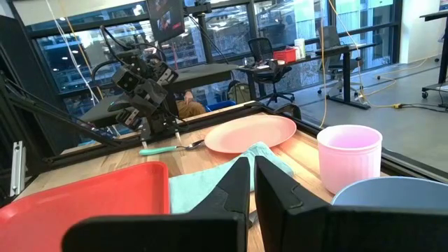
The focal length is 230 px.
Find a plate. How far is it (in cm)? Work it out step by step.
Location: (231, 138)
Edges: (205, 142), (295, 124)
Span in pixels = √((295 - 205)² + (142 - 124)²) = 92 px
Physical span ≈ 24.7 cm
Depth = focal length · physical span / span in pixels = 230 · 24.7 / 92 = 61.8 cm
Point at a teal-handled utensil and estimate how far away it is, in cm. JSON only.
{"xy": [147, 151], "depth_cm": 64.7}
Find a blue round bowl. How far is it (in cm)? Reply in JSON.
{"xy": [385, 192], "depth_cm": 26.2}
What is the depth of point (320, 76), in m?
4.28
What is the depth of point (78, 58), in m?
3.38
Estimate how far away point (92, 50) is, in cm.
341.2
